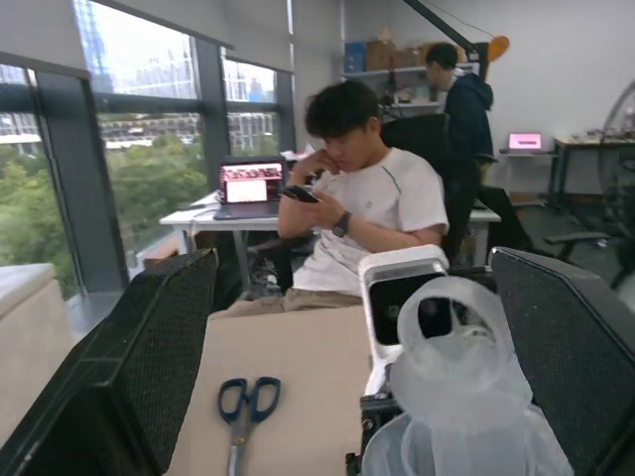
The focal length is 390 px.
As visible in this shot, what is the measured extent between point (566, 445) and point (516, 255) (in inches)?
1.52

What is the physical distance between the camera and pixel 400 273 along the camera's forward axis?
7.28 inches

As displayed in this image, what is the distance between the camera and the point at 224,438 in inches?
16.92

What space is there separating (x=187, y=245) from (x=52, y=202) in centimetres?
46.2

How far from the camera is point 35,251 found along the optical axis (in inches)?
49.17

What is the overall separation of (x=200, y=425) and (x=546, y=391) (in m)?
0.45

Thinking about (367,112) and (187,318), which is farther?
(367,112)

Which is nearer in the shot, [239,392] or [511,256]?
[511,256]

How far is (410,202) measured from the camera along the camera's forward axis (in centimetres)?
103.1

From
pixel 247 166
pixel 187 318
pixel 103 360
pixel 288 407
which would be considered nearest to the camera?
pixel 103 360

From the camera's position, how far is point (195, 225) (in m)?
1.45

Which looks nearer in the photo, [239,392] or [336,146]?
[239,392]

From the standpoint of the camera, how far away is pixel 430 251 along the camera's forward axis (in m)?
0.19

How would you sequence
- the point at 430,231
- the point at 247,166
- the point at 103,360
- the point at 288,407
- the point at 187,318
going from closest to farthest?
the point at 103,360 < the point at 187,318 < the point at 288,407 < the point at 430,231 < the point at 247,166

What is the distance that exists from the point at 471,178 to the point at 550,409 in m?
1.15

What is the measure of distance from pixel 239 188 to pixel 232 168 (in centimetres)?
9.2

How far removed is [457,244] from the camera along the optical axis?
3.751 feet

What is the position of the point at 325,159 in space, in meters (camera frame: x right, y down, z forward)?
(0.019, -0.227, 1.135)

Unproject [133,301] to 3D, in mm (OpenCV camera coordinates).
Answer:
(-33, 11, 69)

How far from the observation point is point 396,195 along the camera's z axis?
3.459ft

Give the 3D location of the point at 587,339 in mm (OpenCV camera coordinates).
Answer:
(45, 17, 65)

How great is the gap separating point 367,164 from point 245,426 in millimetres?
822

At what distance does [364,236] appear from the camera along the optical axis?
1016 mm
